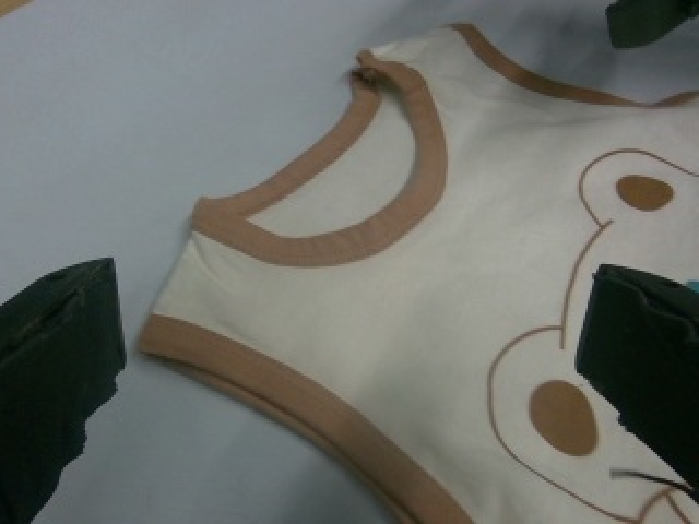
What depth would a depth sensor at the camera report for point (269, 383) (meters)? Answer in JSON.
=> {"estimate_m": 0.142}
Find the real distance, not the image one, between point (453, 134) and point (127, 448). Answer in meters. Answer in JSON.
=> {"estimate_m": 0.174}
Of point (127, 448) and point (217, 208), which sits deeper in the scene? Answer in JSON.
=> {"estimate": "point (217, 208)"}
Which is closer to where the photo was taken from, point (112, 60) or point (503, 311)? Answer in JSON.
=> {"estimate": "point (503, 311)"}
